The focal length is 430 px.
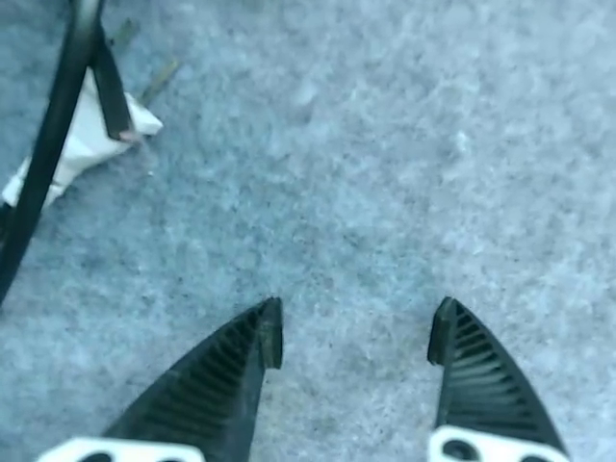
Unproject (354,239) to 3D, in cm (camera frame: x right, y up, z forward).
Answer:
(1.0, -0.2, 11.9)

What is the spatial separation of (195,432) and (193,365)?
17mm

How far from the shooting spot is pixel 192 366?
9.4 cm

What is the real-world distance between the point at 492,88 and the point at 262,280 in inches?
3.16

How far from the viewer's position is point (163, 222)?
0.114m

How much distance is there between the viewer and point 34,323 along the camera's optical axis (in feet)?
0.378

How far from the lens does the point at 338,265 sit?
0.120 metres

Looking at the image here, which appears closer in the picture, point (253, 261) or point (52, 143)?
point (52, 143)

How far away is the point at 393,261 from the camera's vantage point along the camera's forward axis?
121 millimetres

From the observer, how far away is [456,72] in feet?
0.374

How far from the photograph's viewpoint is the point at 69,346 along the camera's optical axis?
117 millimetres

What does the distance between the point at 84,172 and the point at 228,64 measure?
0.046 m

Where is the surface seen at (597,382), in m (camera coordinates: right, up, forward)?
(0.084, -0.045, 0.130)

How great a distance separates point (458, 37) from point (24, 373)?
14.6cm

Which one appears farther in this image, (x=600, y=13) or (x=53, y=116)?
(x=600, y=13)

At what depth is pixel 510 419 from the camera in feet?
0.265

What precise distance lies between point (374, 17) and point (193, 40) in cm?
4.6

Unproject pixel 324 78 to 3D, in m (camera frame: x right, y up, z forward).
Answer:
(0.002, 0.039, 0.112)

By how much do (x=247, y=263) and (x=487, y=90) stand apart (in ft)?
0.258

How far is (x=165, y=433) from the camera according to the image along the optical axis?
7.9 centimetres
